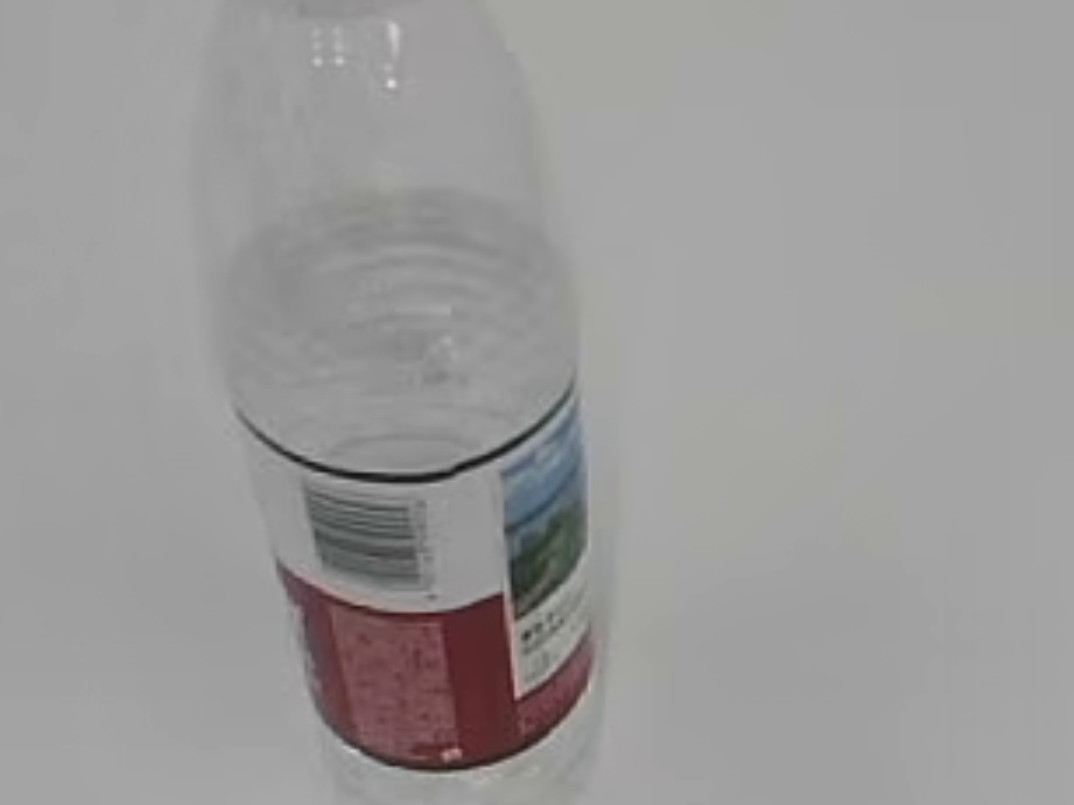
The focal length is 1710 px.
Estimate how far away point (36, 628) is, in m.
0.43
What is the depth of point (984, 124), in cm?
56.5
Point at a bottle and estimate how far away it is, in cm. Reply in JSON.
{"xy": [390, 302], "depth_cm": 27.9}
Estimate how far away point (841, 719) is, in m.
0.42
